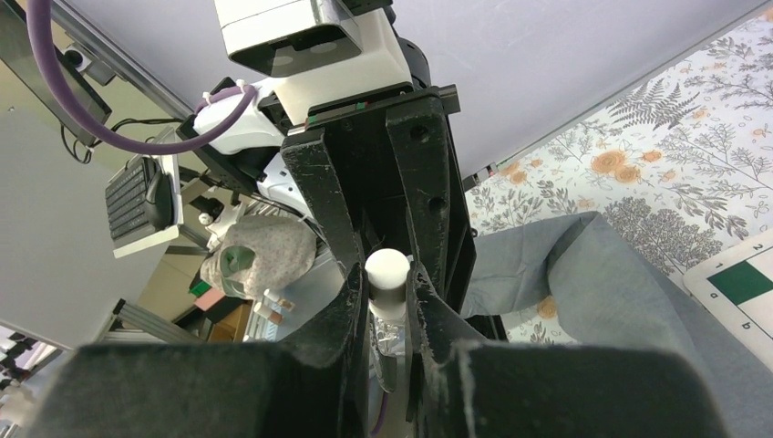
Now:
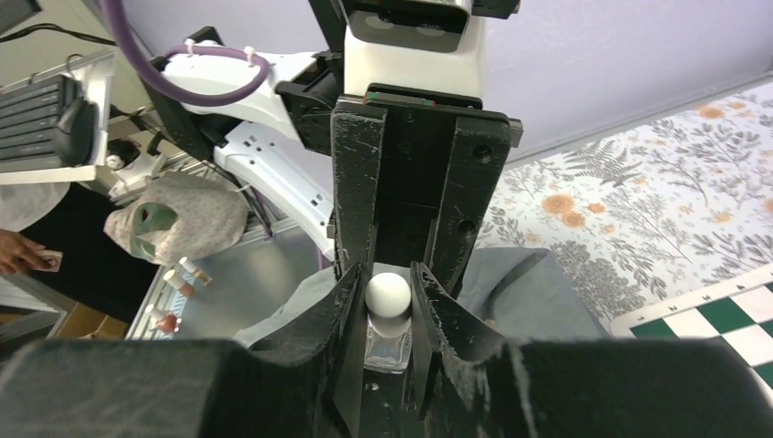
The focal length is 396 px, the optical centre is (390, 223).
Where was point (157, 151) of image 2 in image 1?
[238, 202]
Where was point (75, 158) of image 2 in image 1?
[163, 222]
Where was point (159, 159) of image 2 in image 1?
[240, 208]
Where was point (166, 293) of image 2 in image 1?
[261, 324]
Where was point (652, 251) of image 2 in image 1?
[724, 188]
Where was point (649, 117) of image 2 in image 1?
[703, 41]
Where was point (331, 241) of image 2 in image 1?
hidden
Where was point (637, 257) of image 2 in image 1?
[707, 199]
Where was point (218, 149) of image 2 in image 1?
[259, 183]
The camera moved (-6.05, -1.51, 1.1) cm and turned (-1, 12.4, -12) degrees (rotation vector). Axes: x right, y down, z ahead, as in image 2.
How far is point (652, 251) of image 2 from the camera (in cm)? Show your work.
Same point in image 1: (724, 188)
Lens distortion: small
With the camera's turn undone = (724, 188) rotated by (1, -12.4, 12) degrees = (599, 239)
Parallax in x = 599 - 652 = -53 px
Pixels from centre = 599 - 390 = 209 px
Depth = (focal length * move right - pixels from centre * move ahead) / parallax = (396 * (-6.05) - 209 * 1.1) / (-53) = (-2395.8 - 229.9) / (-53) = -2625.7 / (-53) = 49.5 cm
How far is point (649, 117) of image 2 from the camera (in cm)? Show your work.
Same point in image 1: (703, 41)
Lens distortion: small
With the camera's turn undone = (703, 41) rotated by (1, -12.4, 12) degrees = (610, 110)
Parallax in x = 610 - 649 = -39 px
Pixels from centre = 610 - 390 = 220 px
Depth = (focal length * move right - pixels from centre * move ahead) / parallax = (396 * (-6.05) - 220 * 1.1) / (-39) = (-2395.8 - 242) / (-39) = -2637.8 / (-39) = 67.6 cm
